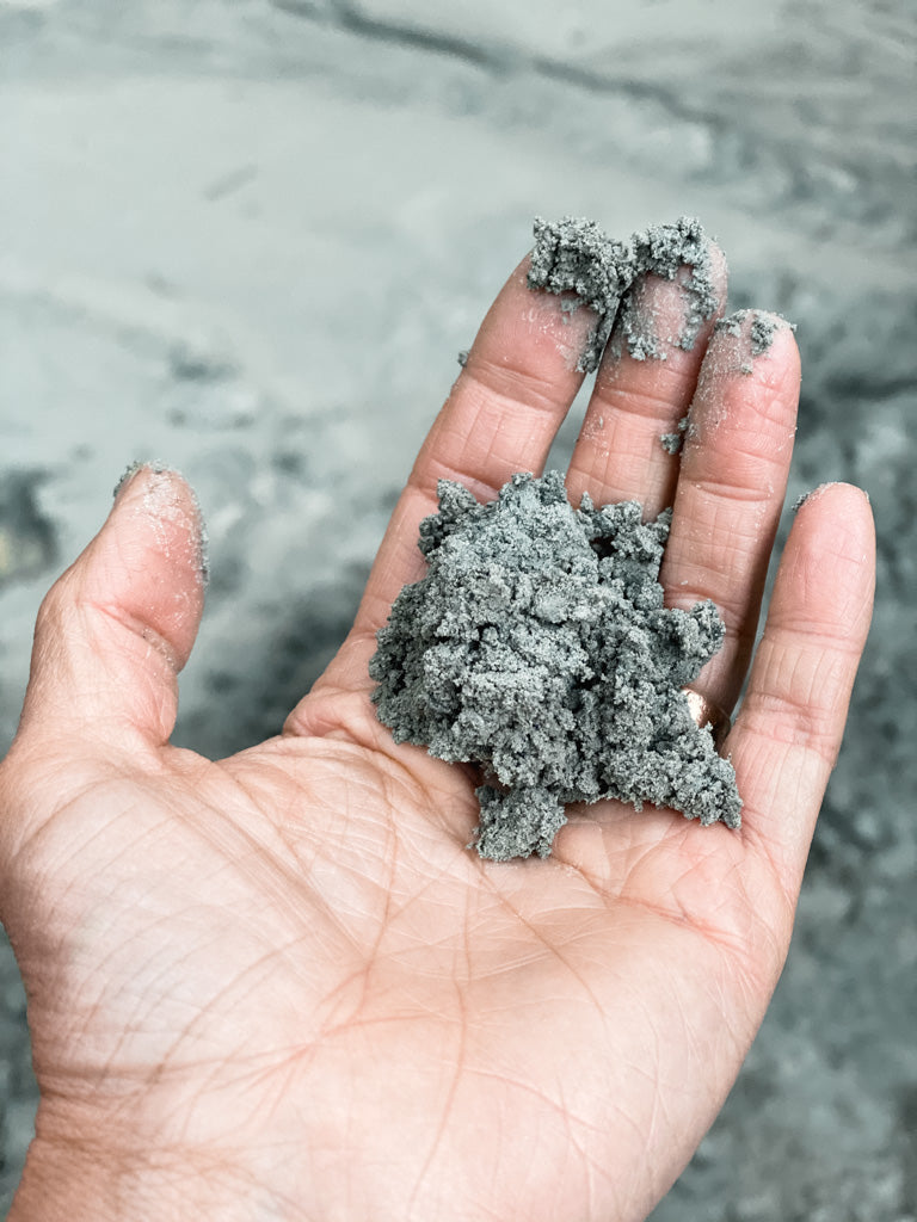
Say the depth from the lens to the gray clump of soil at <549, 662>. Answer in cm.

20.4

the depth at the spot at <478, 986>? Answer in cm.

18.5

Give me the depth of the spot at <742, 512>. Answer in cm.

21.6

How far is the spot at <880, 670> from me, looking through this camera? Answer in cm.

27.2

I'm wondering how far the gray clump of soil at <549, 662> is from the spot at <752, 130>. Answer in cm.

15.4

